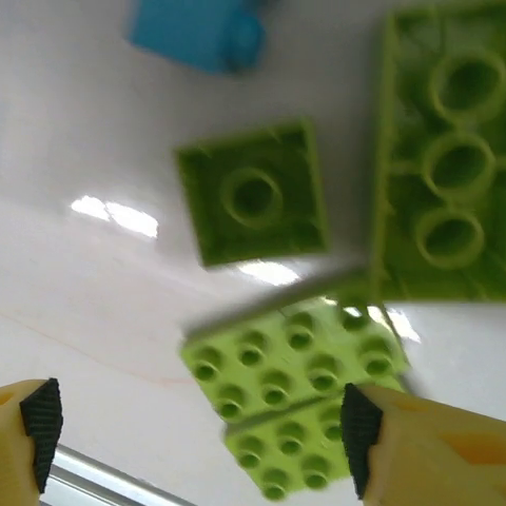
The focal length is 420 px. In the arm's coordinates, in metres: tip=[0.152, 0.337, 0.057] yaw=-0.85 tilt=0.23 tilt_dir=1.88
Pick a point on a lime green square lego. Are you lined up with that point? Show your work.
Lime green square lego: at (253, 189)
Where the gripper would land: (230, 307)
Error right in the picture ≈ 0.007 m
Error up in the picture ≈ 0.043 m
Picture right, in the arm's axes = (cos(yaw), sin(yaw)) = (cos(-0.85), sin(-0.85)) = (0.660, -0.751)
Picture up, in the arm's axes = (-sin(yaw), cos(yaw)) = (0.751, 0.660)
Move = error right × picture right + error up × picture up = 0.007 × (0.660, -0.751) + 0.043 × (0.751, 0.660) = (0.037, 0.023) m
Goal = tip + move = (0.152, 0.337) + (0.037, 0.023) = (0.189, 0.360) m
Distance to move = √(0.037² + 0.023²) = 0.044 m
Lined up (within 0.02 m)? 0.044 ≥ 0.02, so no
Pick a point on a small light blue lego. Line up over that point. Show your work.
Small light blue lego: at (213, 36)
Where the gripper would land: (230, 307)
Error right in the picture ≈ -0.001 m
Error up in the picture ≈ 0.075 m
Picture right, in the arm's axes = (cos(yaw), sin(yaw)) = (cos(-0.85), sin(-0.85)) = (0.660, -0.751)
Picture up, in the arm's axes = (-sin(yaw), cos(yaw)) = (0.751, 0.660)
Move = error right × picture right + error up × picture up = -0.001 × (0.660, -0.751) + 0.075 × (0.751, 0.660) = (0.056, 0.050) m
Goal = tip + move = (0.152, 0.337) + (0.056, 0.050) = (0.208, 0.387) m
Distance to move = √(0.056² + 0.050²) = 0.075 m
Lined up before the move (within 0.02 m)? 0.075 ≥ 0.02, so no
